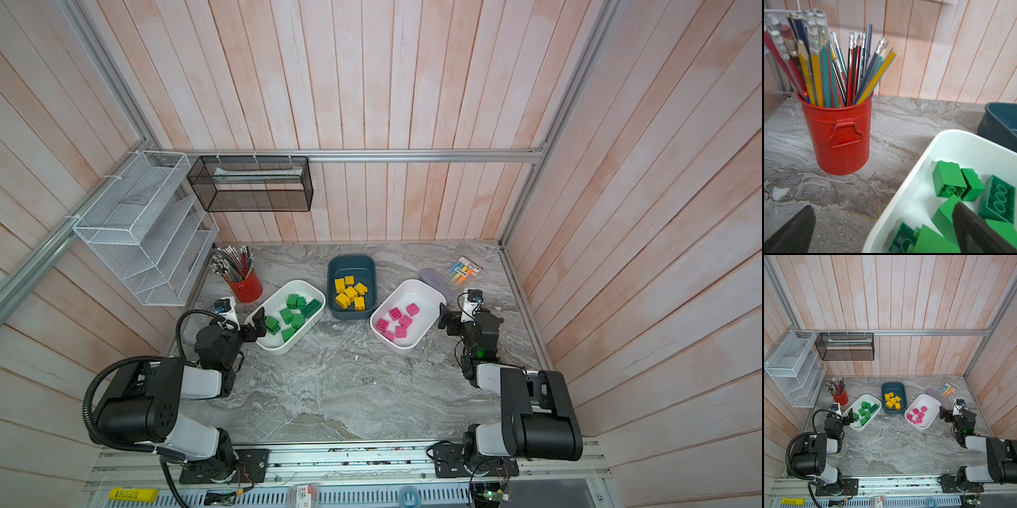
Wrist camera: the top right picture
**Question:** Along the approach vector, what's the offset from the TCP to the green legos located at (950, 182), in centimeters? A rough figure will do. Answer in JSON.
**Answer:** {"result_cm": 8}

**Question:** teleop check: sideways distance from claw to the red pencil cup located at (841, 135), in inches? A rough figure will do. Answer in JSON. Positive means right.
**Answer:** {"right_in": -2}

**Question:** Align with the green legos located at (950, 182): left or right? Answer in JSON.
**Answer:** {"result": "right"}

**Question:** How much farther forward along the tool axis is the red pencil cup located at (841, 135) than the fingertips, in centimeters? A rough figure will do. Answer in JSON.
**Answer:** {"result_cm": 9}

